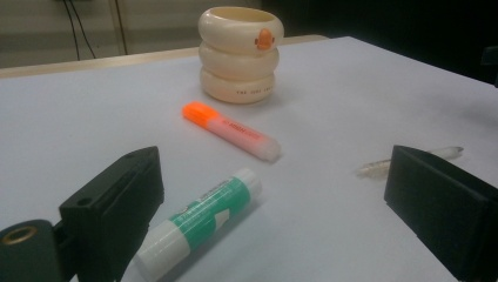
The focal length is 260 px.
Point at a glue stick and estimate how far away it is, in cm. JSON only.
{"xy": [200, 223], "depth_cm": 16.0}
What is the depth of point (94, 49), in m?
1.285
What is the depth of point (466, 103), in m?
0.405
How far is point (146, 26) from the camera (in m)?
1.387
